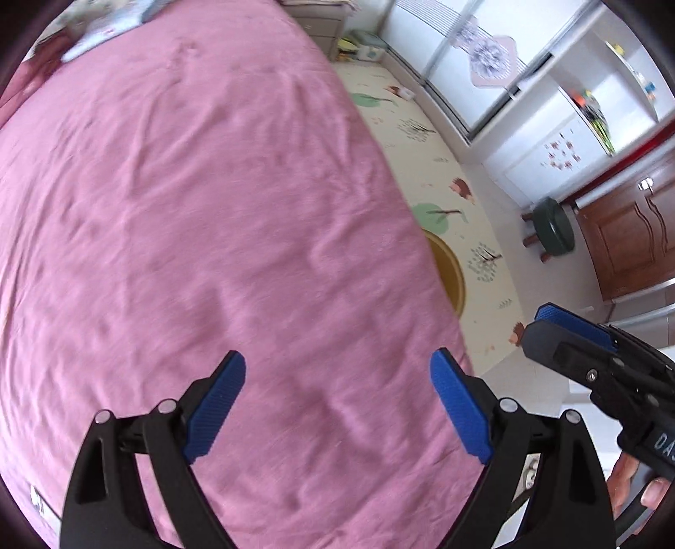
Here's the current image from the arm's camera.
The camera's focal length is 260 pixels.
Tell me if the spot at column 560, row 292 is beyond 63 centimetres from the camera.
Yes.
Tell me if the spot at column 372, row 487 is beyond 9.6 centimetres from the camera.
Yes.
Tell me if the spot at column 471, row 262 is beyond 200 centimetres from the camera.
No.
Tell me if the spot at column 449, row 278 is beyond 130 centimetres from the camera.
No.
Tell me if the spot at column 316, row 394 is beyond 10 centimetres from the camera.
Yes.
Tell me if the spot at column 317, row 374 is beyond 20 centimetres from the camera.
Yes.
